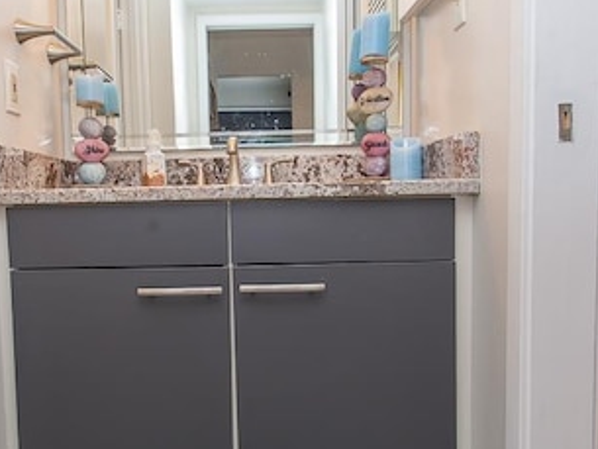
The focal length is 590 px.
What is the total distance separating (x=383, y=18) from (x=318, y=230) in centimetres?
65

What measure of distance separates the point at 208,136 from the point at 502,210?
3.27 ft

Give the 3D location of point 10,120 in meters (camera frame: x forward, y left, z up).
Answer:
(1.39, 0.70, 0.25)

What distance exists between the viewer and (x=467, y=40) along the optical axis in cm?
139

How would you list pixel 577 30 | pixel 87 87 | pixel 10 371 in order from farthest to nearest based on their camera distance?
pixel 87 87 → pixel 10 371 → pixel 577 30

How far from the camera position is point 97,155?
160cm

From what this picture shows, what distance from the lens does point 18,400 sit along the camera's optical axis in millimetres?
1269

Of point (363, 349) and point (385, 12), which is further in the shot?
point (385, 12)

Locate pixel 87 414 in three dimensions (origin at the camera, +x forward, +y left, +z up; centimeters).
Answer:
(128, 48, -43)

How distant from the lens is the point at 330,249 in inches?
51.9

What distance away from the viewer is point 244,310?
1.31m

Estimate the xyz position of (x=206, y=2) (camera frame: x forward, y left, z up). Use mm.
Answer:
(1890, 299, 696)

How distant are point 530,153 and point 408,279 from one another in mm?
379

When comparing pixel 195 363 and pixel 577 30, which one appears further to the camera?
pixel 195 363

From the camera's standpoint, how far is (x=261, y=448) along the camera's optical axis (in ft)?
4.32

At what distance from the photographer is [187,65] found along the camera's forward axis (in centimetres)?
188

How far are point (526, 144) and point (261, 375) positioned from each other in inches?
28.0

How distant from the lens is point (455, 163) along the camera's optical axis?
1402 mm

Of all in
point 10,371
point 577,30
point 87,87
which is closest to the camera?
point 577,30

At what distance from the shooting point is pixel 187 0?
1.89 meters

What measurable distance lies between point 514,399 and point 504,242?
0.96ft

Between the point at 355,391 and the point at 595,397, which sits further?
the point at 355,391

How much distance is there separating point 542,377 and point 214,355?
25.8 inches
